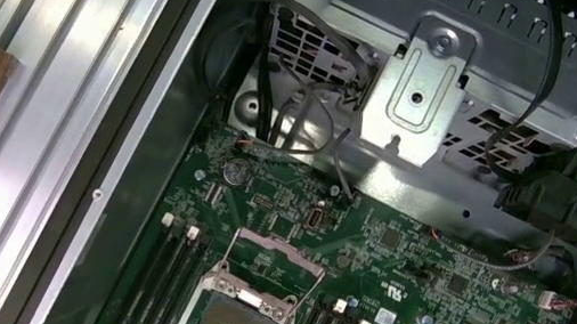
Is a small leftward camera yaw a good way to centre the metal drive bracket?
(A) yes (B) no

B

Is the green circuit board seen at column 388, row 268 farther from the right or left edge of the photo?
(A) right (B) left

B

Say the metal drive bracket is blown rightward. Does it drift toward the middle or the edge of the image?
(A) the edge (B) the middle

A

